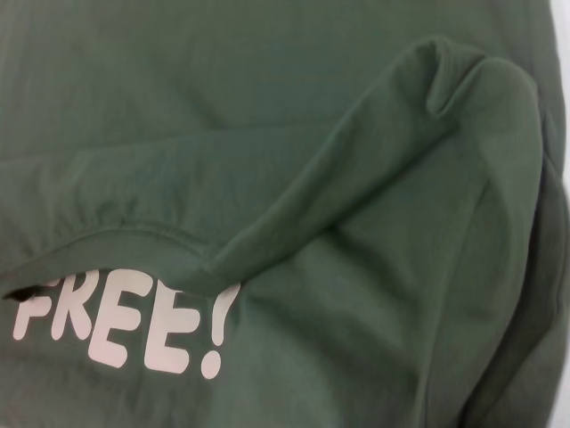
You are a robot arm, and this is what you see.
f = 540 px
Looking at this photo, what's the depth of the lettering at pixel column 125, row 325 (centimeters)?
I'd estimate 31.5 cm.
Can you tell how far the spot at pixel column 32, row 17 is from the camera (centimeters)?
Approximately 48.7 cm.
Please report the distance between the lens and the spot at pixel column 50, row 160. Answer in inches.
Approximately 15.9 in.
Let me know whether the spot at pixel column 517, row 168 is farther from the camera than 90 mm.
yes
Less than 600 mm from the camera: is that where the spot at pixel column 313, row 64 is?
yes
